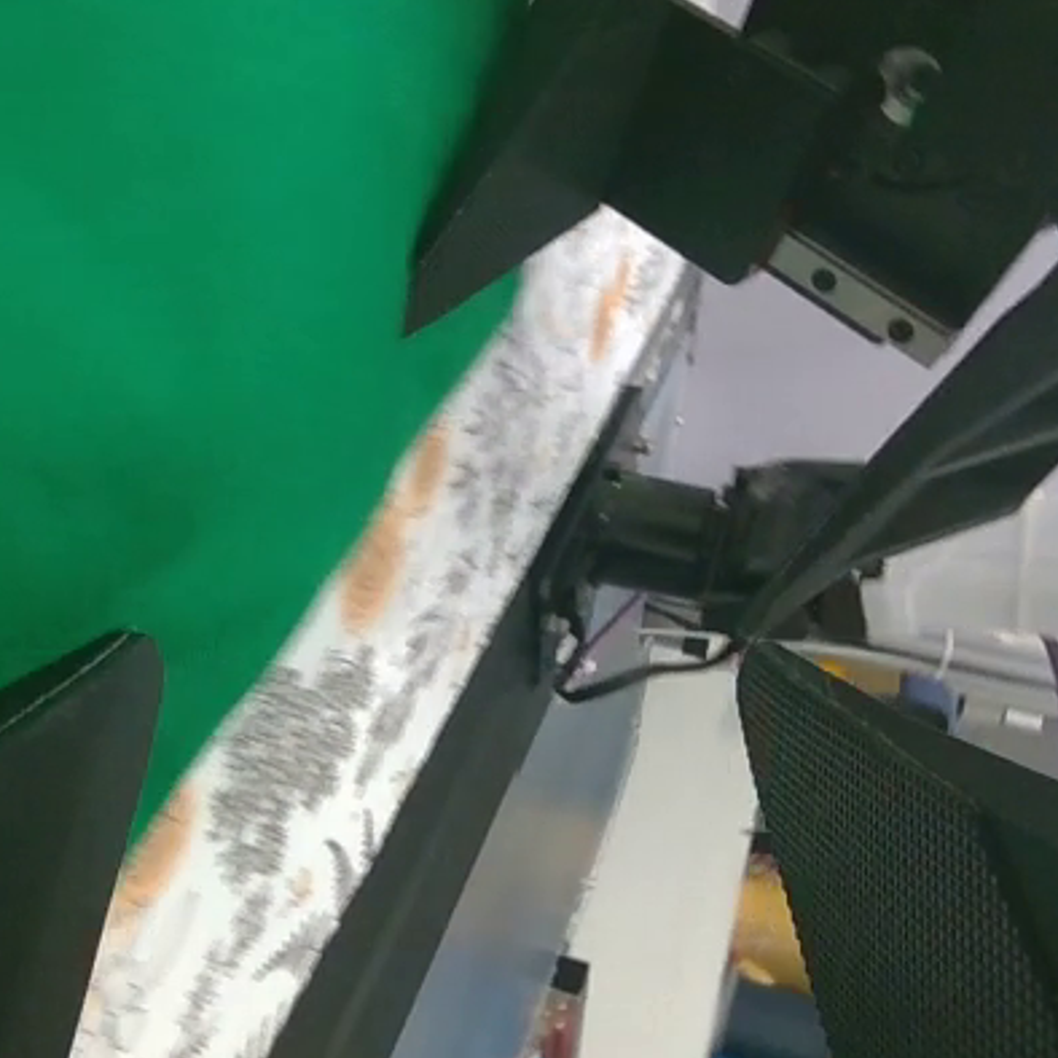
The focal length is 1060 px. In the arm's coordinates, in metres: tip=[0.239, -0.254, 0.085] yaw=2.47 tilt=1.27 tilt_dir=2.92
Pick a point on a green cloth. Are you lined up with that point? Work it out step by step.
Green cloth: at (25, 183)
Going straight down, the gripper lands at: (155, 603)
Error right in the image: about -0.019 m
Error up in the image: about 0.065 m
Image right, in the arm's axes = (cos(yaw), sin(yaw)) = (cos(2.47), sin(2.47)) = (-0.783, 0.622)
Image up, in the arm's axes = (-sin(yaw), cos(yaw)) = (-0.622, -0.783)
Move = error right * image right + error up * image up = -0.019 * (-0.783, 0.622) + 0.065 * (-0.622, -0.783) = (-0.026, -0.063) m
Goal = tip + move = (0.239, -0.254) + (-0.026, -0.063) = (0.213, -0.317) m
Length of the move = sqrt((-0.026)^2 + (-0.063)^2) = 0.068 m
Lined up (within 0.02 m)? 0.068 >= 0.02, so no
